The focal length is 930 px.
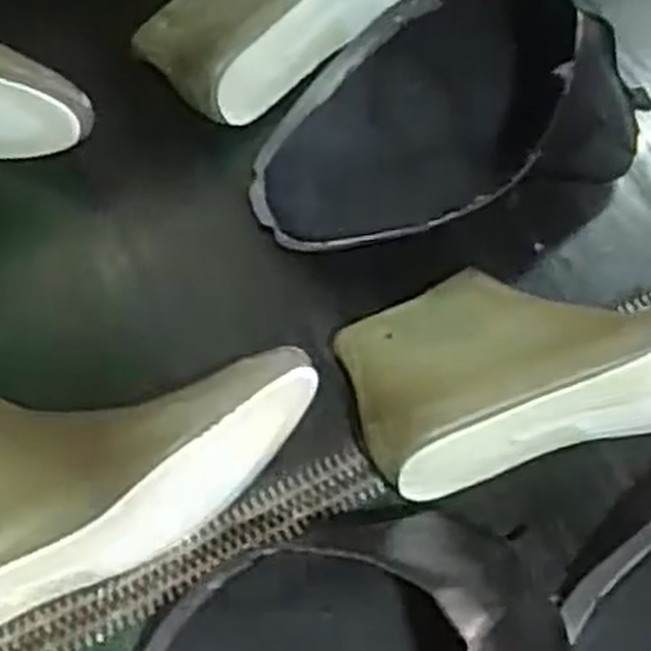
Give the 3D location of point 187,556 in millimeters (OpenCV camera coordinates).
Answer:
(-84, 139, 577)

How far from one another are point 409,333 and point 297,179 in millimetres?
173

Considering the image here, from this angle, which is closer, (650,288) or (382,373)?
(382,373)

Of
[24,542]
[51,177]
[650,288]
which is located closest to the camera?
[24,542]

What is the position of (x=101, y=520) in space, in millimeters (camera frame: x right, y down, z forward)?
(-121, 104, 509)

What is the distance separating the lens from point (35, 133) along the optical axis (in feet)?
2.14

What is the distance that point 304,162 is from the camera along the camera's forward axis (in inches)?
27.49

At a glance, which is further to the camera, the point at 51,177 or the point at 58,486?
the point at 51,177

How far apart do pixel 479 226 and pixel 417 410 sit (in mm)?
199

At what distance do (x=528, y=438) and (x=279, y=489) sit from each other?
15.6cm

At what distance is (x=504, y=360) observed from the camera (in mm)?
555

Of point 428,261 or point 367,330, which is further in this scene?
point 428,261

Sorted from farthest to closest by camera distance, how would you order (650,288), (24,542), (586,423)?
(650,288) > (586,423) > (24,542)

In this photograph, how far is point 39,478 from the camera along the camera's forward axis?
522 mm

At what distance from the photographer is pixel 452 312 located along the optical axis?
0.59 m

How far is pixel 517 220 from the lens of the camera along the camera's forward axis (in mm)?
683

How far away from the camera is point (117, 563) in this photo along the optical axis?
0.55m

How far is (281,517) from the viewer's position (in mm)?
587

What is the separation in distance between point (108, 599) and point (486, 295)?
0.30 m

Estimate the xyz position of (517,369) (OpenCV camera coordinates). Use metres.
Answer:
(0.111, 0.025, 0.548)

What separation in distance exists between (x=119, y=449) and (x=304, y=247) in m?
0.21

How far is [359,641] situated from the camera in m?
0.54

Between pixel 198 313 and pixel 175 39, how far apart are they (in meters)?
0.22
